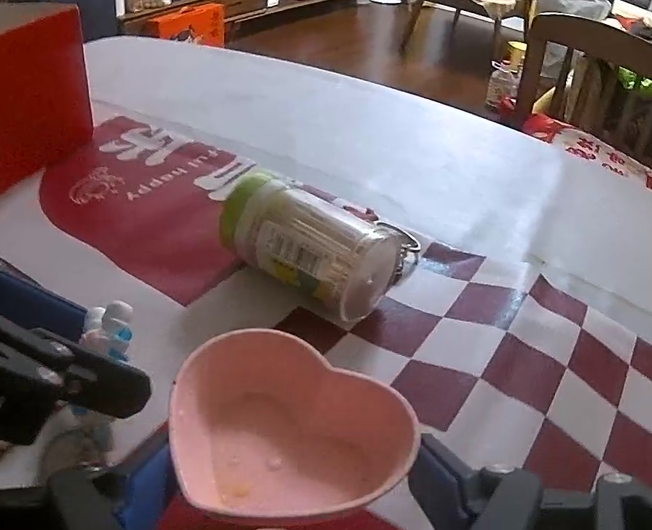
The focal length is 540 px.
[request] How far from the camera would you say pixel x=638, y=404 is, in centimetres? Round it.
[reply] I'd estimate 22 centimetres.
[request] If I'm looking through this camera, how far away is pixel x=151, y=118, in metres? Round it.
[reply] The depth is 0.42 metres.
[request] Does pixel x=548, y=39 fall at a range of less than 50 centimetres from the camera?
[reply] No
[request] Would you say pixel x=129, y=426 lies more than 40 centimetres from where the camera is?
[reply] No
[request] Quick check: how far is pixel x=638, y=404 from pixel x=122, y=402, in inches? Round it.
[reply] Roughly 9 inches in a straight line.
